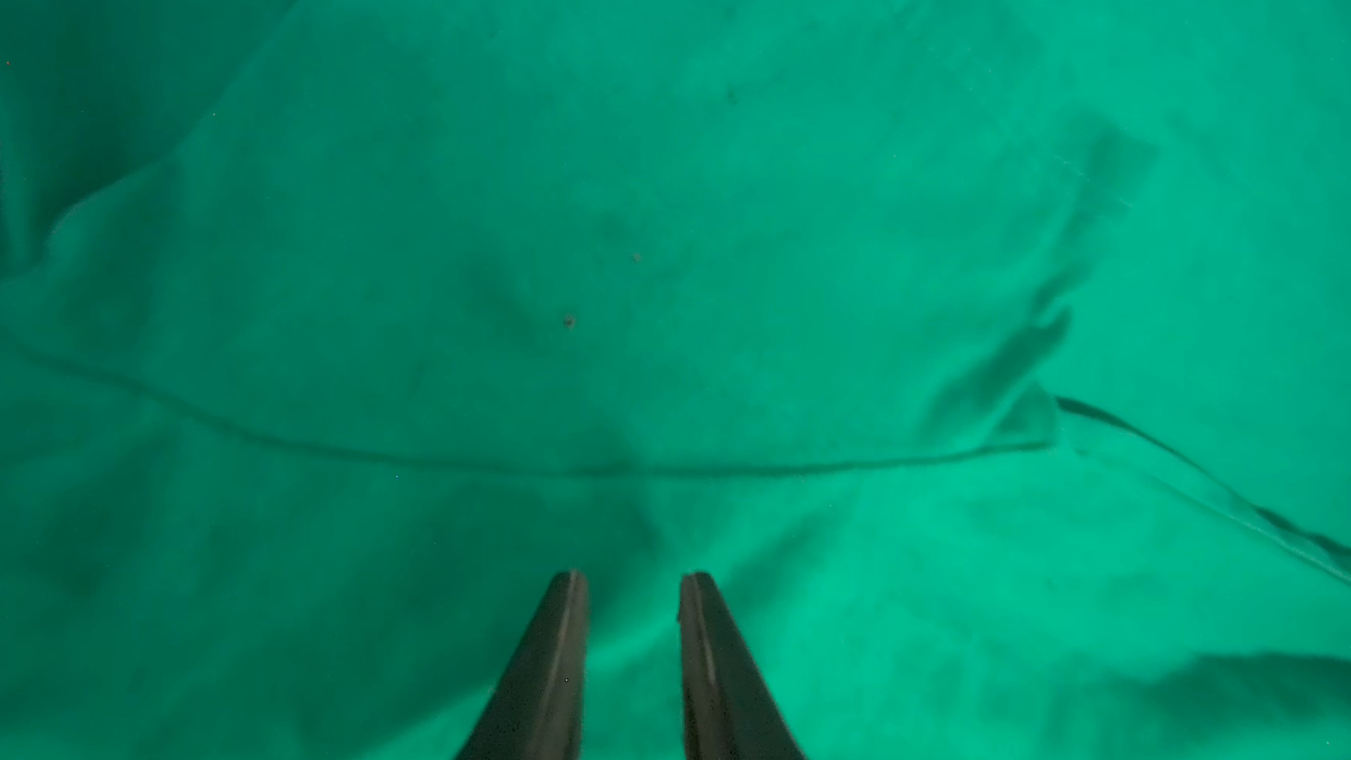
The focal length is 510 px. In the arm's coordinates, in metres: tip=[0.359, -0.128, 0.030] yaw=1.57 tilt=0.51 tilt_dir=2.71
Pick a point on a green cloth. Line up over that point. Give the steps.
Green cloth: pixel (554, 215)
Spot straight below the gripper: (623, 560)
Gap right in the image ≈ -0.014 m
Gap up in the image ≈ 0.069 m
Image right, in the arm's axes = (cos(yaw), sin(yaw)) = (cos(1.57), sin(1.57)) = (0.001, 1.000)
Image up, in the arm's axes = (-sin(yaw), cos(yaw)) = (-1.000, 0.001)
Move = gap right * image right + gap up * image up = -0.014 * (0.001, 1.000) + 0.069 * (-1.000, 0.001) = (-0.069, -0.014) m
New position = tip + move = (0.359, -0.128) + (-0.069, -0.014) = (0.290, -0.142) m
Distance to move = sqrt((-0.069)^2 + (-0.014)^2) = 0.070 m
Lined up to begin with (within 0.02 m)? 0.070 >= 0.02, so no
